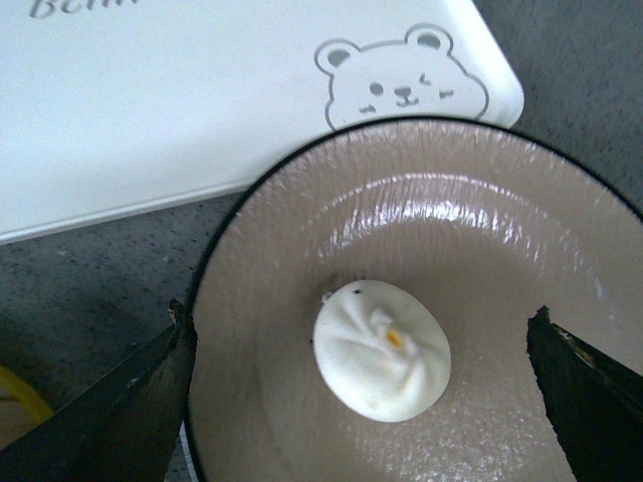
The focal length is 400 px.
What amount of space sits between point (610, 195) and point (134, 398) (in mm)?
201

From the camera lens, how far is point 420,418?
167 mm

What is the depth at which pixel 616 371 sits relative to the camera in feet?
0.256

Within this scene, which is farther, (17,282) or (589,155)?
(589,155)

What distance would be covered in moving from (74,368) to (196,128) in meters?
0.149

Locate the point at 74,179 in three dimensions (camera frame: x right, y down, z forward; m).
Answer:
(-0.140, -0.039, 0.227)

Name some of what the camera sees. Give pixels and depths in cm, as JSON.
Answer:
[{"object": "plate", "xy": [472, 201], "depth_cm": 19.5}, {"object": "tray", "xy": [202, 111], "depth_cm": 25.2}, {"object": "bun", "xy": [382, 349], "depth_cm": 15.6}]

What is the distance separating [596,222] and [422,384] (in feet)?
0.361

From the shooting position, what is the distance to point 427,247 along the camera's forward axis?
0.640 feet

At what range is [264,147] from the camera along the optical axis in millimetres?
239

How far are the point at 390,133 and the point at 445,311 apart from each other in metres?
0.088

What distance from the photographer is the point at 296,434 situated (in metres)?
0.157

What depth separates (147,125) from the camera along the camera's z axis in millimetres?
246

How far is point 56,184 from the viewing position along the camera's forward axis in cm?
22.4

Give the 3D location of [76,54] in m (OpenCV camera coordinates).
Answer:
(-0.166, -0.131, 0.270)

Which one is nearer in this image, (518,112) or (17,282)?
(17,282)

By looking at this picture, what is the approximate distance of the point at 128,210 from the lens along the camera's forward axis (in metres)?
0.217
